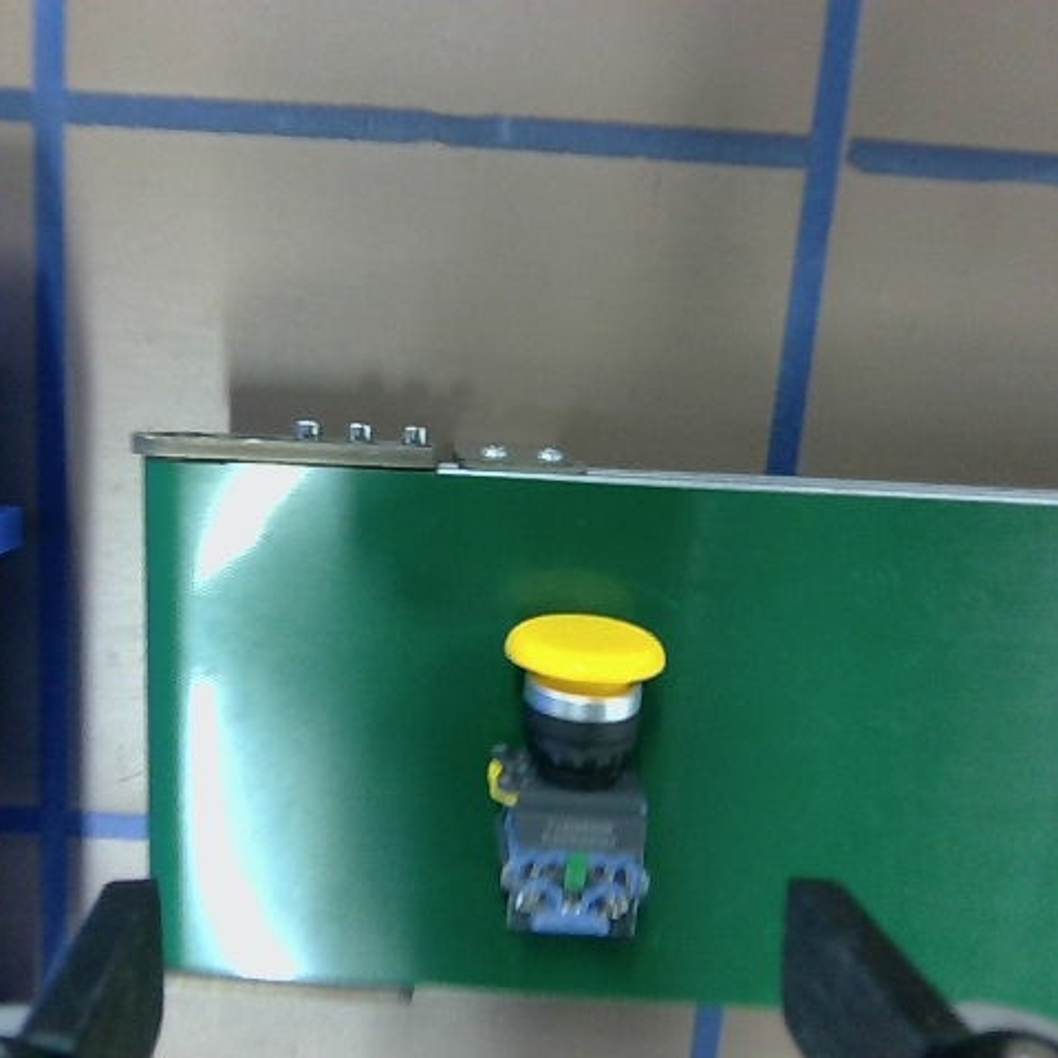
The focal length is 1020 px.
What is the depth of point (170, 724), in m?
0.284
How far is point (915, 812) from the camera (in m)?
0.283
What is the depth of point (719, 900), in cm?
28.8
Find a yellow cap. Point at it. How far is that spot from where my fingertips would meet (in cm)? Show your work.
Where the fingertips would meet: pixel (481, 899), depth ≈ 16.0 cm
Yellow cap: pixel (589, 655), depth ≈ 26.3 cm
Ahead = object depth - fingertip depth = 26.3 - 16.0 = 10.3 cm
Right of the fingertips ≈ 3.6 cm
Down from the fingertips ≈ -2.6 cm
Total distance = √(ahead² + right² + down²) = √(10.3² + 3.6² + (-2.6)²) = 11.2 cm
